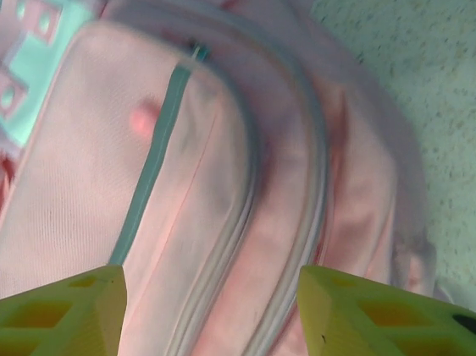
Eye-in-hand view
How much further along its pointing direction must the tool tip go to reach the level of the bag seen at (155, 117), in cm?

about 8.6 cm

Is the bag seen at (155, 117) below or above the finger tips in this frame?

above

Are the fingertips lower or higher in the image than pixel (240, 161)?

lower

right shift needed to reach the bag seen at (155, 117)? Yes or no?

no

